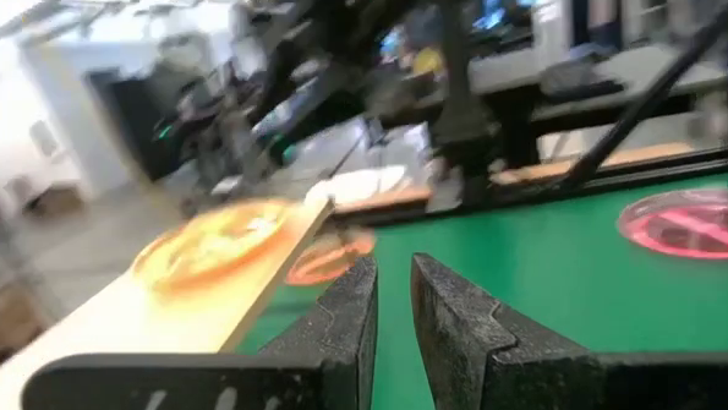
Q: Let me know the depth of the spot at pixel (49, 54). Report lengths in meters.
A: 4.553 meters
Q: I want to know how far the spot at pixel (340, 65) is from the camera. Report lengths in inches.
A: 12.0 inches
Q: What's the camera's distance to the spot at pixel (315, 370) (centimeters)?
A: 3.5 centimeters
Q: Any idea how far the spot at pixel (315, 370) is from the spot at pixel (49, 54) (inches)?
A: 240.3 inches
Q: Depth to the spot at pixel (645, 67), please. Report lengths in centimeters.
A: 107.8 centimeters
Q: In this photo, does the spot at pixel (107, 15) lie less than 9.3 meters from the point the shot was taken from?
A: yes
